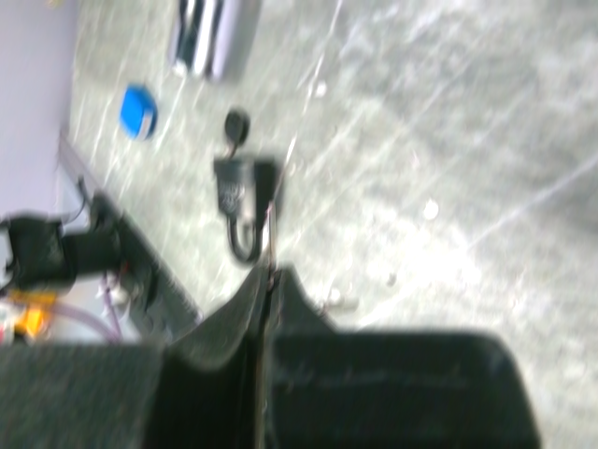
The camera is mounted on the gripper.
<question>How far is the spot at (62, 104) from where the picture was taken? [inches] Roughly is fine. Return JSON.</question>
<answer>{"result_in": 26}</answer>
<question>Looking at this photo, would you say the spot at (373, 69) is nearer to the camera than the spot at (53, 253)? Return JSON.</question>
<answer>{"result": true}</answer>
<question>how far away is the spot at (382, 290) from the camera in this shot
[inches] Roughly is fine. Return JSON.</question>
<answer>{"result_in": 10}</answer>
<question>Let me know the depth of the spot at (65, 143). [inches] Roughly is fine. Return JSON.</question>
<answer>{"result_in": 27}</answer>
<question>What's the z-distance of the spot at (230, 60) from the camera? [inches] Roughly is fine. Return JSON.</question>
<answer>{"result_in": 4}</answer>
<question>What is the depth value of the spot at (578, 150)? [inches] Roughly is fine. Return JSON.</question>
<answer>{"result_in": 7}</answer>
